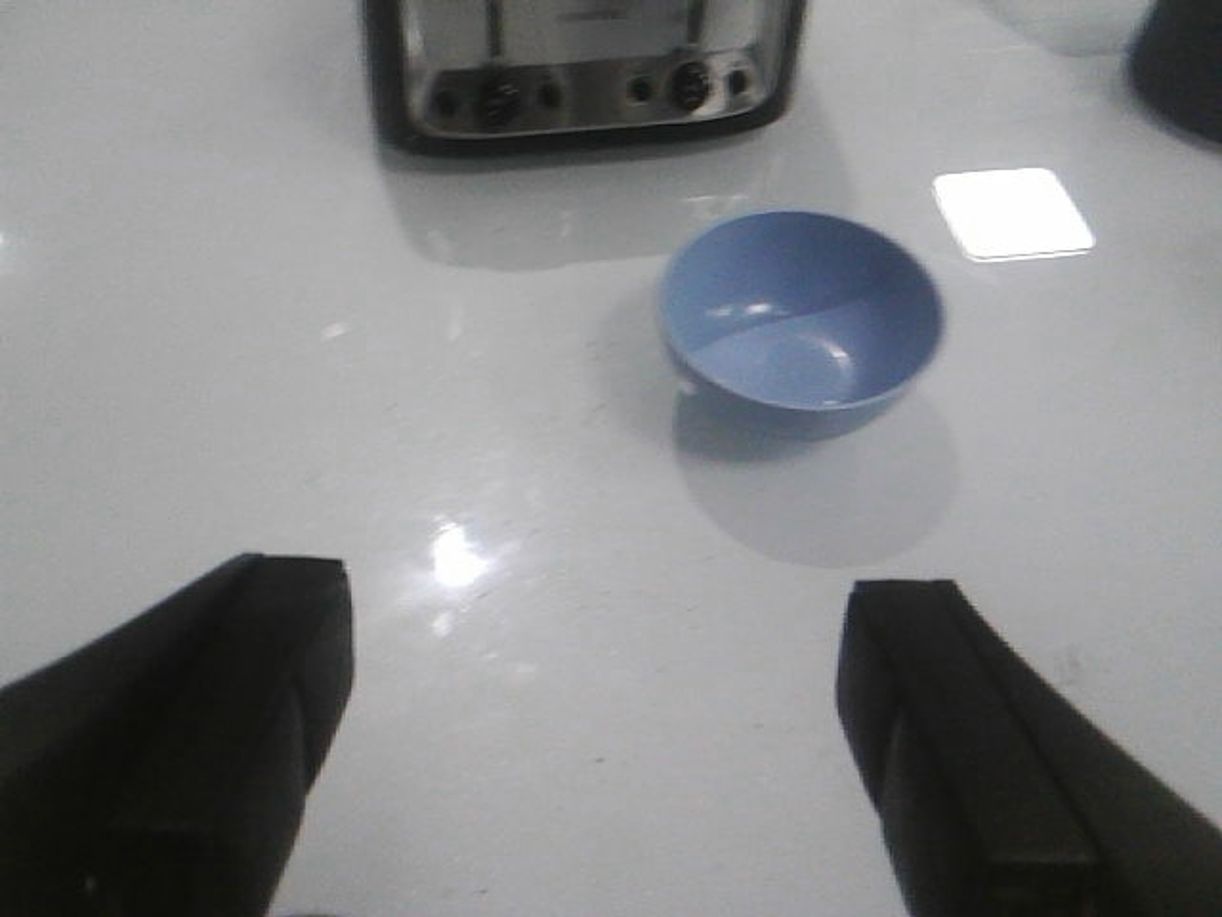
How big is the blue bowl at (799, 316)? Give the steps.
Physical size ≈ 12.9 cm
Edges: (662, 288), (933, 355)
Size in the image = √((933 - 662)² + (355 - 288)²) = 279 px
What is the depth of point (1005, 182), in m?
0.594
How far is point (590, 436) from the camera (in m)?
0.460
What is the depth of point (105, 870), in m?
0.068
